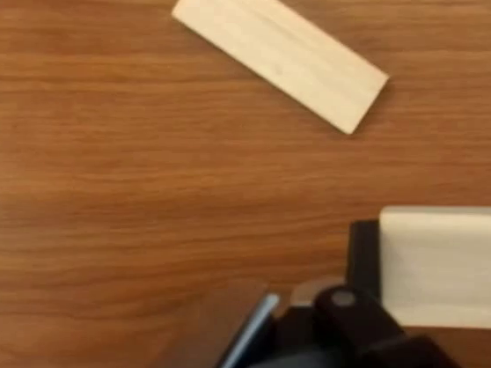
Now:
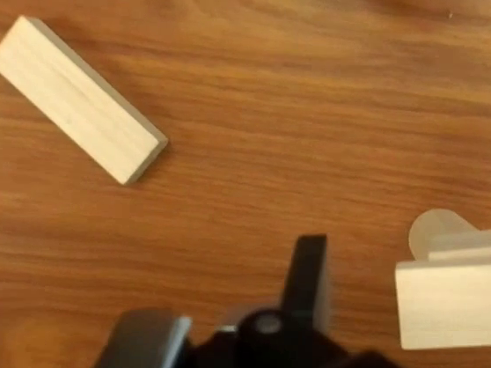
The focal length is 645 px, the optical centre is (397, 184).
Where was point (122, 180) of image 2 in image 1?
[349, 130]
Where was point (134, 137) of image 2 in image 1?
[359, 78]
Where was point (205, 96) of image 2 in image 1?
[426, 17]
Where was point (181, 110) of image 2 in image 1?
[400, 38]
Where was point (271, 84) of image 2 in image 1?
out of view
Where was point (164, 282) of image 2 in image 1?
hidden
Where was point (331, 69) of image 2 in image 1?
out of view
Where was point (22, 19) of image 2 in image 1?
out of view
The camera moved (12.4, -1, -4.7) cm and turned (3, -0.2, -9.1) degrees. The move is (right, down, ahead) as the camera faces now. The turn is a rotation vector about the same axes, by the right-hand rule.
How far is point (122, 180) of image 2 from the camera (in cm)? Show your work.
In image 1: (349, 130)
Lens distortion: small
Corrected for the turn = (349, 130) rotated by (-3, 0.2, 9.1) degrees = (358, 157)
Parallax in x = 358 - 122 = 236 px
Pixels from centre = 358 - 397 = -39 px
Depth = (focal length * move right - pixels from centre * move ahead) / parallax = (645 * 12.4 - (-39) * (-4.7)) / 236 = (7998 - 183.3) / 236 = 7814.7 / 236 = 33.1 cm
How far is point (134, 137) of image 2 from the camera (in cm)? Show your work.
In image 1: (359, 78)
Lens distortion: small
Corrected for the turn = (359, 78) rotated by (-3, 0.2, 9.1) degrees = (376, 108)
Parallax in x = 376 - 134 = 242 px
Pixels from centre = 376 - 397 = -21 px
Depth = (focal length * move right - pixels from centre * move ahead) / parallax = (645 * 12.4 - (-21) * (-4.7)) / 242 = (7998 - 98.7) / 242 = 7899.3 / 242 = 32.6 cm
